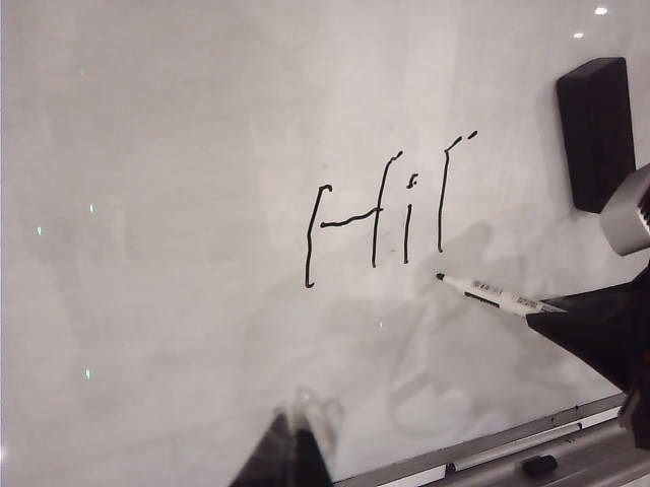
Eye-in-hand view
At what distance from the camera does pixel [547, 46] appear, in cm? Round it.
36 cm

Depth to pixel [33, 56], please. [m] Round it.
0.23 m

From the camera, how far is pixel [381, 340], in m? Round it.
0.38 m

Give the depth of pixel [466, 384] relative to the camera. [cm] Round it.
44 cm

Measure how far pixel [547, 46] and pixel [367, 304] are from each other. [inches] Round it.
10 in

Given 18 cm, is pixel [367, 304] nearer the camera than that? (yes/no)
No

